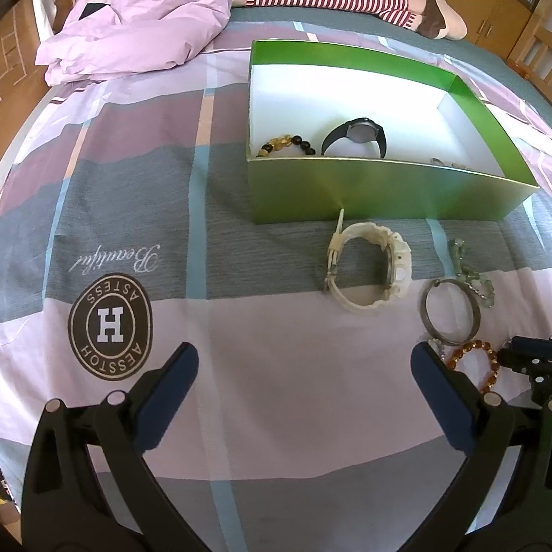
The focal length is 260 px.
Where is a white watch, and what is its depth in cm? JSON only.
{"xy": [399, 277], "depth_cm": 15.8}
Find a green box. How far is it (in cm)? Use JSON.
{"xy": [290, 188], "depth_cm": 16.1}
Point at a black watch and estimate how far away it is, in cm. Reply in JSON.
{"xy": [363, 129], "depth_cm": 22.5}
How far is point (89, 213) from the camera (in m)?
0.180
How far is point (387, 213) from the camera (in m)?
0.205
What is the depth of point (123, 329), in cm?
15.4
